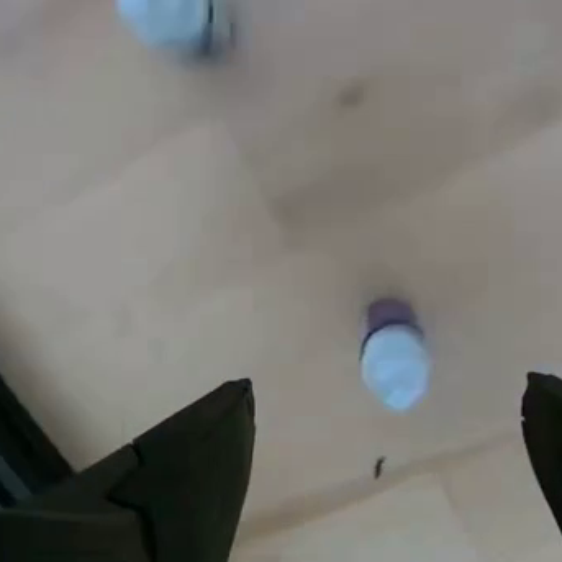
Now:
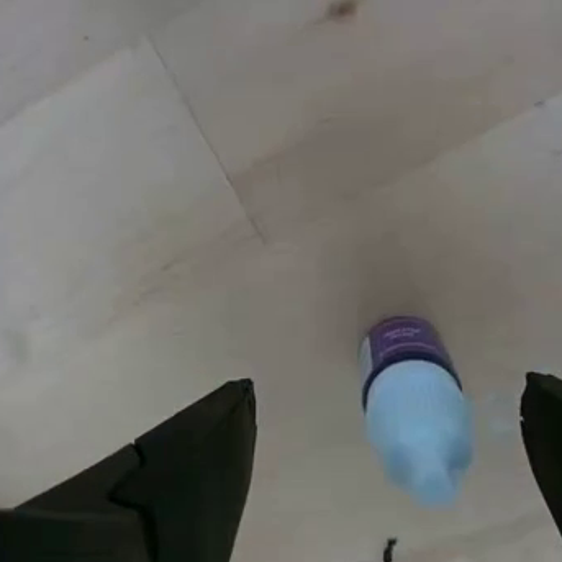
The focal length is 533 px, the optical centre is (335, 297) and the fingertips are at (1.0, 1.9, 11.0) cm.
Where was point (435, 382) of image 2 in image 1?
[409, 341]
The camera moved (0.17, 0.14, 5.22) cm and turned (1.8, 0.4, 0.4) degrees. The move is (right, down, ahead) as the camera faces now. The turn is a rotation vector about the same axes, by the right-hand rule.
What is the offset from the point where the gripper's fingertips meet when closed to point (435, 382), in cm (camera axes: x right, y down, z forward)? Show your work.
Same point in image 1: (409, 341)
Lens distortion: small
With the camera's turn undone = (409, 341) rotated by (-1.8, -0.4, -0.4) degrees = (406, 357)
Shift in x = 406 − 435 = -29 px
Pixels from centre = 406 − 335 = 71 px
Depth = (focal length × move right − pixels from centre × move ahead) / shift = (533 × 0.17 − 71 × 5.22) / (-29) = (90.61 − 370.62) / (-29) = -280.01 / (-29) = 9.7 cm
Right of the camera = (x − centre x) × depth / focal length = (435 − 335) × 9.7 / 533 = 1.8 cm
Down from the camera = (y − centre y) × depth / focal length = (382 − 297) × 9.7 / 533 = 1.5 cm
Offset = (right, down, depth) − fingertips = (1.8, 1.5, 9.7) − (1.0, 1.9, 11.0) = (0.8, -0.4, -1.3) cm
If I closed now, would that point be between the fingertips? yes
